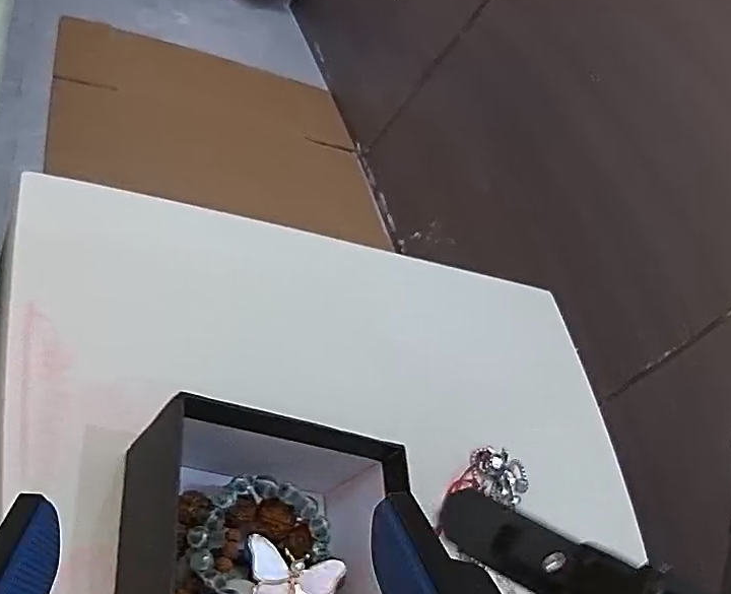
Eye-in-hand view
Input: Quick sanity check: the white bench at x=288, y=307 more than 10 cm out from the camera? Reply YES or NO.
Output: YES
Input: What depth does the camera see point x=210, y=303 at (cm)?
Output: 31.9 cm
